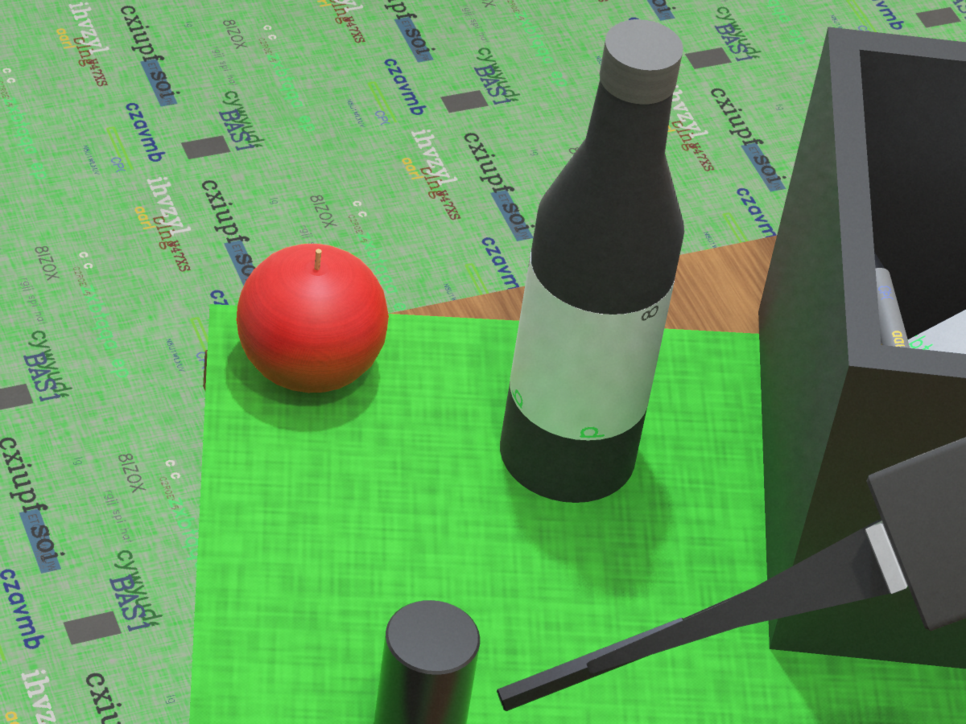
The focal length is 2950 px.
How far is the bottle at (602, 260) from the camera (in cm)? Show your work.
True size ≈ 5.9 cm
Opposite edges: (532, 246), (675, 275)
Apparent size = √((675 - 532)² + (275 - 246)²) = 146 px
Depth = focal length · true size / apparent size = 2950 · 5.9 / 146 = 119.2 cm
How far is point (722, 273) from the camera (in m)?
1.382
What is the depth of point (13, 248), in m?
2.647
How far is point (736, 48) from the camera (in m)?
2.954
